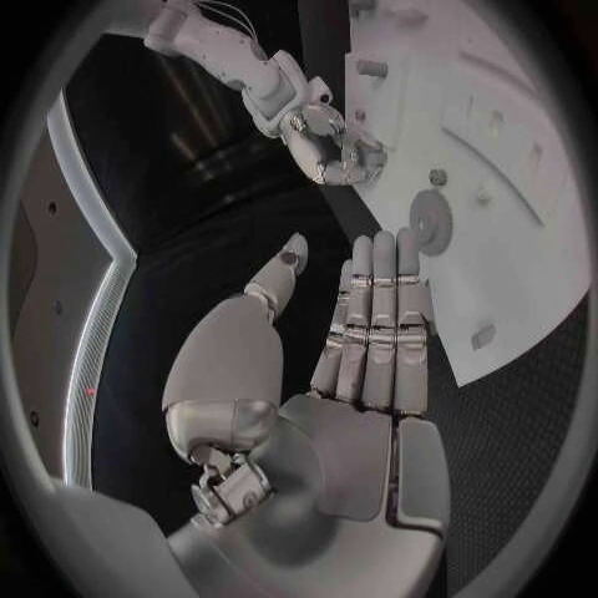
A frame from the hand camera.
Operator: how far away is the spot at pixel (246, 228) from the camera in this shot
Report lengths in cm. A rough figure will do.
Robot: 106 centimetres
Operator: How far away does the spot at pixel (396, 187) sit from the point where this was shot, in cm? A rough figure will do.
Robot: 18 centimetres
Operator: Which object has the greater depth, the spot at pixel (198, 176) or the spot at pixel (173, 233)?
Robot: The spot at pixel (173, 233)
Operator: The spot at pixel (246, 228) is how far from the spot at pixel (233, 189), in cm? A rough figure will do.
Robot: 29 centimetres
